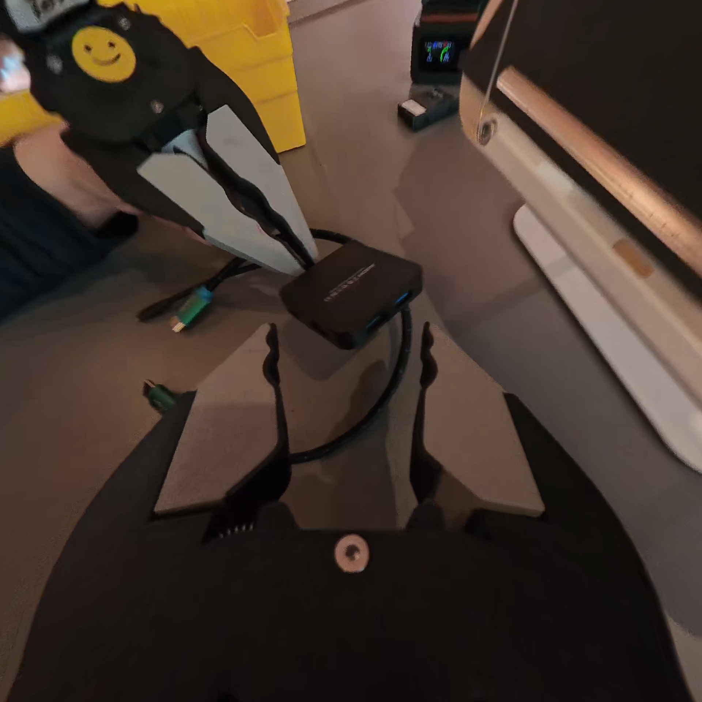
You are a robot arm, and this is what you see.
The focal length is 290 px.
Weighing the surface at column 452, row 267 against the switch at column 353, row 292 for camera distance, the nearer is the switch at column 353, row 292.
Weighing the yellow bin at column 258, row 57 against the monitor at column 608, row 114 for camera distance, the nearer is the monitor.
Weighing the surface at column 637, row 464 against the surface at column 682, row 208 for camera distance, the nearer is the surface at column 682, row 208.
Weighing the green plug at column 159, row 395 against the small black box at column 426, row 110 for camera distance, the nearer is the green plug.
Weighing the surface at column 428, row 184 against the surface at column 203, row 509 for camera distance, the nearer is the surface at column 203, row 509.
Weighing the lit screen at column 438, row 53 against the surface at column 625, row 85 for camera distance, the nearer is the surface at column 625, row 85.
